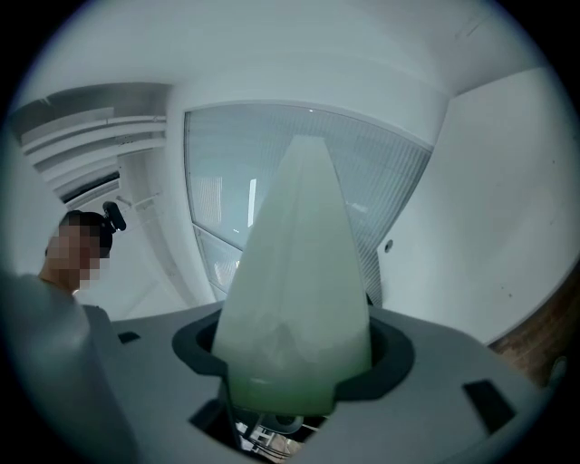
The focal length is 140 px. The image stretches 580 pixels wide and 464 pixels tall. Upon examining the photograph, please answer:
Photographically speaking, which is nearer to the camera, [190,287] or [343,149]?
[343,149]

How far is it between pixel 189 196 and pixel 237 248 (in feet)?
2.326

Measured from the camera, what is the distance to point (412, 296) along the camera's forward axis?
304mm

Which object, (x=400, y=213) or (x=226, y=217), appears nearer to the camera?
(x=400, y=213)

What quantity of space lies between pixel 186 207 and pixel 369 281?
1.761 meters

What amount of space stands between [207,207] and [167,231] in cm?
141.3

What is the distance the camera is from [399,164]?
1.564 ft

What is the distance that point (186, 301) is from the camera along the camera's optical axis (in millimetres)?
2674

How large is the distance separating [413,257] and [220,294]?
2.427 metres

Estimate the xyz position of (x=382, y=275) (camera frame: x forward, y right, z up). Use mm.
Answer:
(527, 404, -184)

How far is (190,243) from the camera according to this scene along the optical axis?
151.0cm

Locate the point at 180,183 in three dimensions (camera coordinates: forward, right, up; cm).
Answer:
(106.8, -107.9, 48.7)

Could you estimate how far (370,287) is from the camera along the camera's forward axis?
2.756 feet

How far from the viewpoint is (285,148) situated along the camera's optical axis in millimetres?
637

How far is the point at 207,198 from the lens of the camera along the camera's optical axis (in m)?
1.024

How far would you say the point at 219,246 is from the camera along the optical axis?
127.8 centimetres

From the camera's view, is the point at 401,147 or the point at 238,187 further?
the point at 238,187
